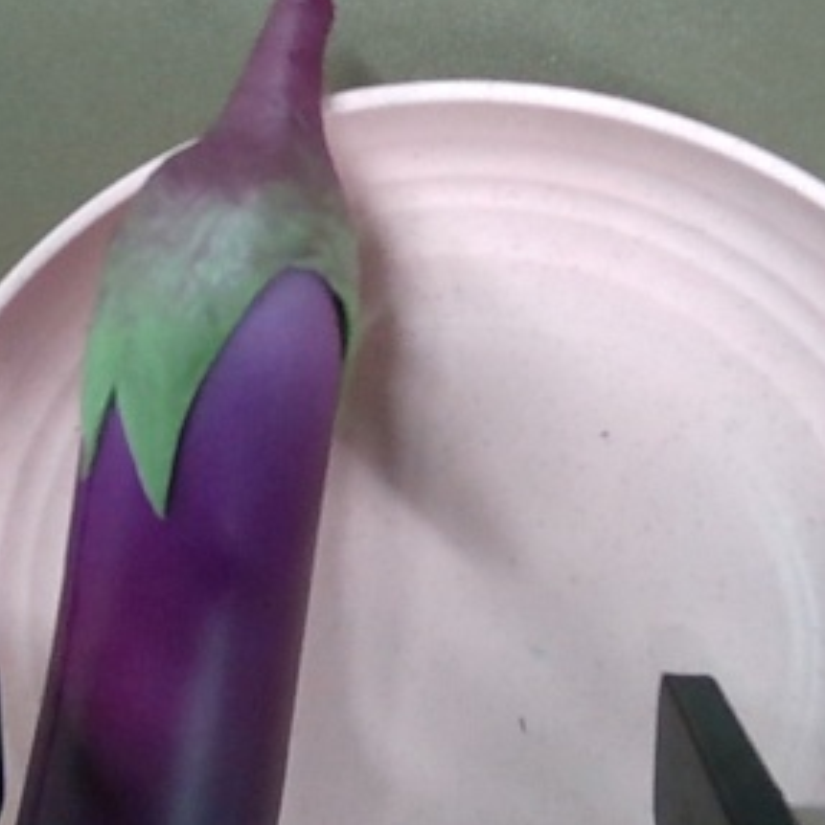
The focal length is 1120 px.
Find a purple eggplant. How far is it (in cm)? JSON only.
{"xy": [222, 326], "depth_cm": 14.3}
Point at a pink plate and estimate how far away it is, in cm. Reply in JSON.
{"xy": [674, 418], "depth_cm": 18.5}
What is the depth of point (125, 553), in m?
0.145
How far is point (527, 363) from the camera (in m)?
0.186
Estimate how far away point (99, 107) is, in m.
0.195
